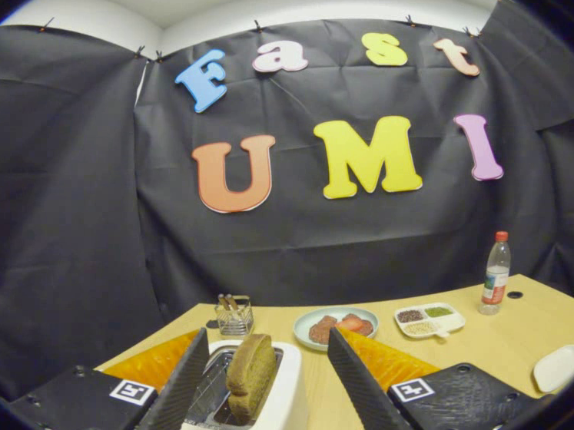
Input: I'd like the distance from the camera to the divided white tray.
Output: Estimated at 0.465 metres.
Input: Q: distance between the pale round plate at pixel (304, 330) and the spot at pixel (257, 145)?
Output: They're about 0.712 metres apart.
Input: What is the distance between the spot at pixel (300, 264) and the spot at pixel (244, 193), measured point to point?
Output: It's about 0.346 metres.
